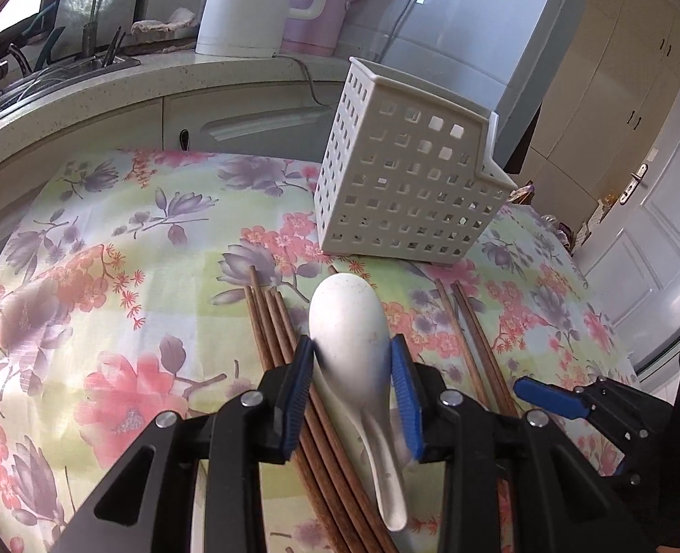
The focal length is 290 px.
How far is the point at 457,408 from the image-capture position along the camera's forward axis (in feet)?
0.242

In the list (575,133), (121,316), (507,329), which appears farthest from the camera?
(575,133)

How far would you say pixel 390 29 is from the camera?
18.15 inches

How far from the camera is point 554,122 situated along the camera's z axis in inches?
57.82

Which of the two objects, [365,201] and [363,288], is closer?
[363,288]

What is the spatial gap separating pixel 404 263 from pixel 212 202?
0.187 metres

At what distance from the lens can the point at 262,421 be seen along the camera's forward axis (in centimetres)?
7.5

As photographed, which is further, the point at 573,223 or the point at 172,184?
the point at 573,223

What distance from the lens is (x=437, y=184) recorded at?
19.6 cm

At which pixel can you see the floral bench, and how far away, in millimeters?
(116, 254), 176 millimeters

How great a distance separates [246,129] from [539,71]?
2.250ft

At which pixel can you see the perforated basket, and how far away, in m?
[401, 182], 0.193 m

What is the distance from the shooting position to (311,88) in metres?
0.470

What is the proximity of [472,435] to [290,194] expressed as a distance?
10.46 inches

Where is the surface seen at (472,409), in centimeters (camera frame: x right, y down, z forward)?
(3.8, 3.9, 7.3)

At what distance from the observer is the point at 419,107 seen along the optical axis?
0.147 metres

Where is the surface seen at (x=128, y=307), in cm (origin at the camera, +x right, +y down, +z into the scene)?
(-14.5, 2.2, 16.0)

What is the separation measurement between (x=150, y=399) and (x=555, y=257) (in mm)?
547

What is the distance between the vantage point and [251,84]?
385 millimetres
